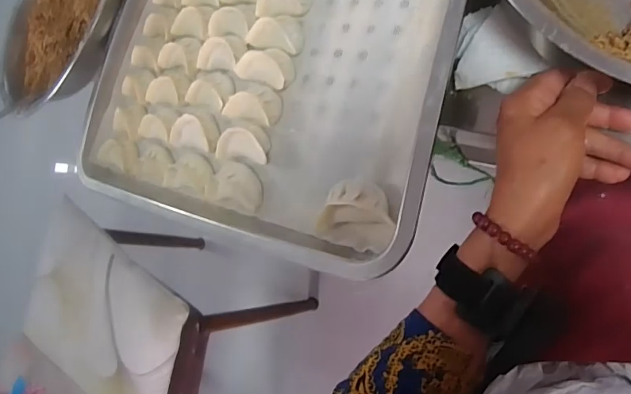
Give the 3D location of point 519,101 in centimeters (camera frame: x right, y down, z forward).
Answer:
(12.5, -6.1, 28.1)

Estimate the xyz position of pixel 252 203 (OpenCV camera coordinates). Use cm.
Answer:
(-5.1, 0.5, 39.4)

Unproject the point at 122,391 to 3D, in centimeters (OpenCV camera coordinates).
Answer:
(-30.8, 27.8, 65.0)

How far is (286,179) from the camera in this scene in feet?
1.27

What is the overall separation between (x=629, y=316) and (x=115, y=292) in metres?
0.65

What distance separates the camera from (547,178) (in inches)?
10.08

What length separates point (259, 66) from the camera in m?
0.40

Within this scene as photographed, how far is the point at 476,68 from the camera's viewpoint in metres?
0.33

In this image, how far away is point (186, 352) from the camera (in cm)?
68.3

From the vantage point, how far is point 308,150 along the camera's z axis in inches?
15.25

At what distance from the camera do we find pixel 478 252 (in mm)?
274

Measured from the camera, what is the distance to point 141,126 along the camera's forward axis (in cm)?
46.6

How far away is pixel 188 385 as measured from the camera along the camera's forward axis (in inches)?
27.63
